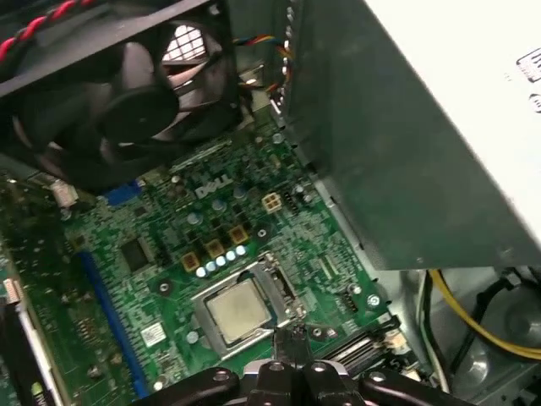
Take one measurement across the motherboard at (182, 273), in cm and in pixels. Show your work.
Physical size ≈ 18.2 cm
Opposite edges: (31, 315), (340, 230)
Apparent size = sqrt((340 - 31)^2 + (315 - 230)^2) = 320 px
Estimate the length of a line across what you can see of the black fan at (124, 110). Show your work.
Physical size ≈ 9.5 cm
Opposite edges: (22, 159), (233, 59)
Apparent size = sqrt((233 - 22)^2 + (159 - 59)^2) = 233 px
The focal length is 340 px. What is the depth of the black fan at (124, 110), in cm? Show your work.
Distance from the camera = focal length * physical size / apparent size = 340 * 9.5 / 233 = 13.9 cm
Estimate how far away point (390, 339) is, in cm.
20.3
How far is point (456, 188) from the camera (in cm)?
11.3
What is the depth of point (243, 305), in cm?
21.7
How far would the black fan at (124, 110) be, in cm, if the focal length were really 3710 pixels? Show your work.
Distance from the camera = focal length * physical size / apparent size = 3710 * 9.5 / 233 = 151.3 cm
